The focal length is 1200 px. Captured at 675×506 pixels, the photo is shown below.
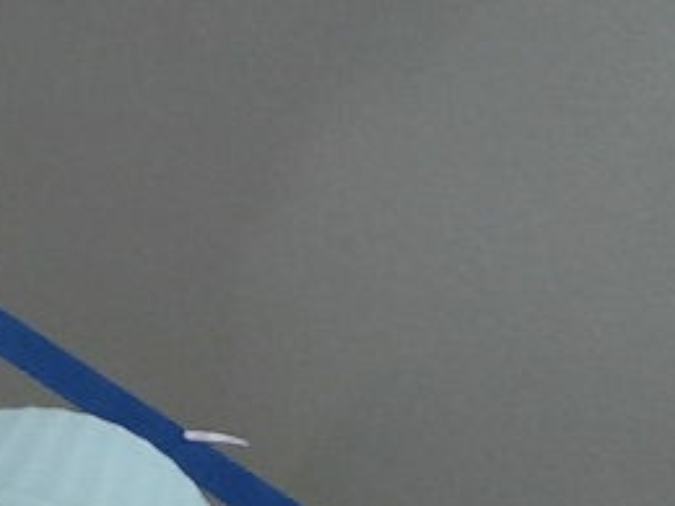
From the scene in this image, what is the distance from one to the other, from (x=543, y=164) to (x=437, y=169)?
24 mm

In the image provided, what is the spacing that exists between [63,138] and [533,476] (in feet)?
0.444

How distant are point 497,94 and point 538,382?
0.221ft

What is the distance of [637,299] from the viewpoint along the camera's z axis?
289 mm

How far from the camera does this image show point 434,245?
28.6 centimetres

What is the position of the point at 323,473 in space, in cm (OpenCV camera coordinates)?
(-0.4, 5.2, 28.9)

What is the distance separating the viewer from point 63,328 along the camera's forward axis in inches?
11.12

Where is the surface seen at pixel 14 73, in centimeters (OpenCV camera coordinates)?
(-7.6, -4.3, 27.6)

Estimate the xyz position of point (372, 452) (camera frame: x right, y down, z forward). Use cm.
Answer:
(0.8, 4.7, 28.9)

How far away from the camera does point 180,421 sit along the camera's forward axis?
0.939 feet

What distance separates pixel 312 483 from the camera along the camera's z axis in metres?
0.289

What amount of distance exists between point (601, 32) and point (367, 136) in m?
0.057

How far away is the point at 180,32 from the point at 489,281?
0.092 meters

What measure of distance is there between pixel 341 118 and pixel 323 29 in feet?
0.069

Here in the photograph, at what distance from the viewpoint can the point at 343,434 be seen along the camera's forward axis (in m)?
0.289

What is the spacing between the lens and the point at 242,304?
0.284 m

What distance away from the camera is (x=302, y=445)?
288 mm

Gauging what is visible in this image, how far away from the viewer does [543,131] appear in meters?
0.285
